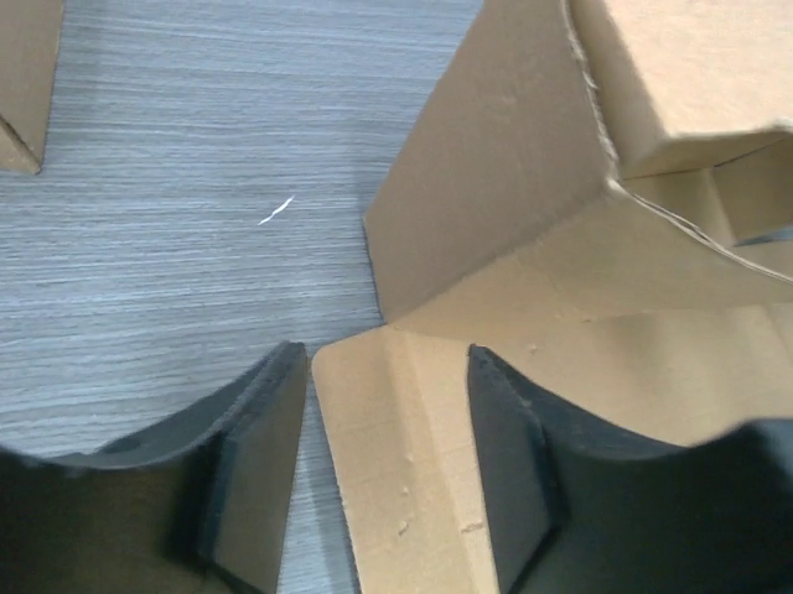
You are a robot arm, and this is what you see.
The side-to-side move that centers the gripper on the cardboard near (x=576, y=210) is 4.5 centimeters to the right.
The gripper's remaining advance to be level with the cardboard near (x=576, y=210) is 0.6 centimeters.
